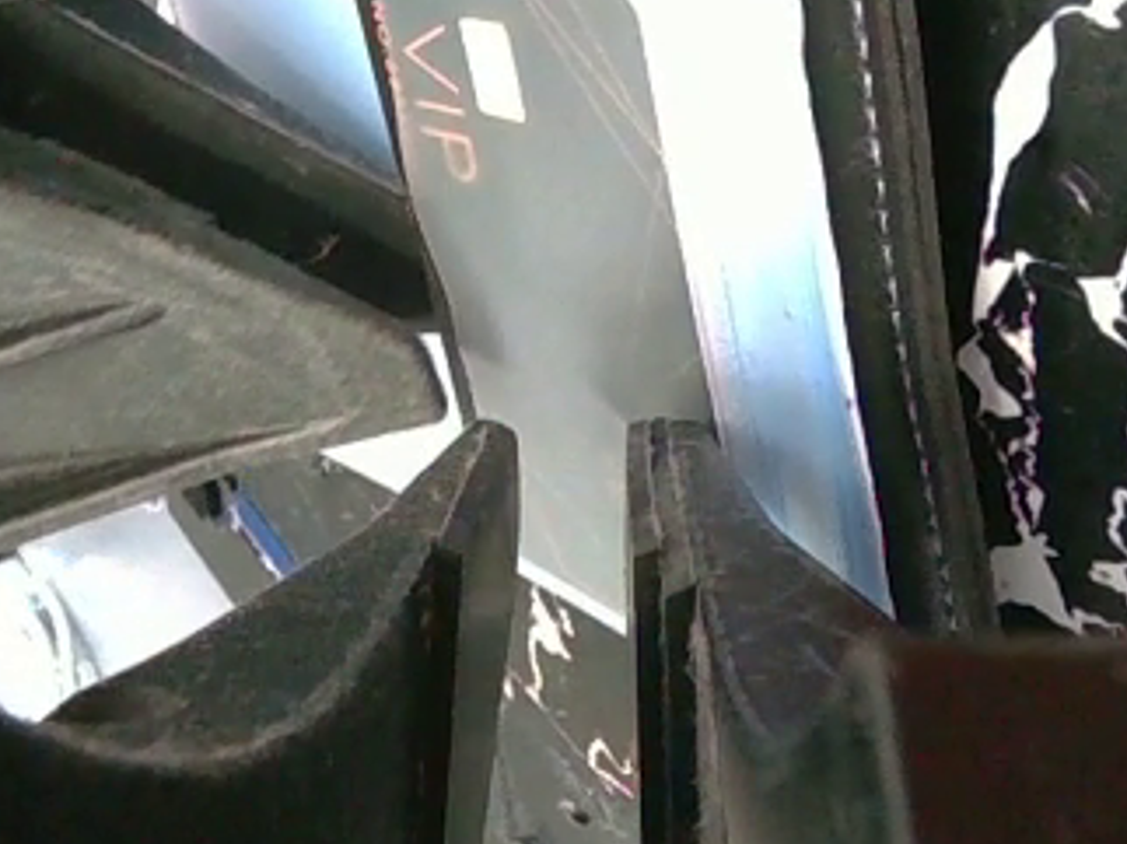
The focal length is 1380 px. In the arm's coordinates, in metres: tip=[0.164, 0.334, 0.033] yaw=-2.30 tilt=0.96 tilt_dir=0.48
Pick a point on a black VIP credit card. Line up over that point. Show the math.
Black VIP credit card: at (516, 82)
Spot straight below the gripper: (644, 410)
Gap right in the image ≈ -0.020 m
Gap up in the image ≈ 0.033 m
Image right, in the arm's axes = (cos(yaw), sin(yaw)) = (cos(-2.30), sin(-2.30)) = (-0.666, -0.746)
Image up, in the arm's axes = (-sin(yaw), cos(yaw)) = (0.746, -0.666)
Move = gap right × image right + gap up × image up = -0.020 × (-0.666, -0.746) + 0.033 × (0.746, -0.666) = (0.038, -0.007) m
New position = tip + move = (0.164, 0.334) + (0.038, -0.007) = (0.202, 0.327) m
Distance to move = √(0.038² + (-0.007)²) = 0.039 m
Already lined up (within 0.02 m)? 0.039 ≥ 0.02, so no
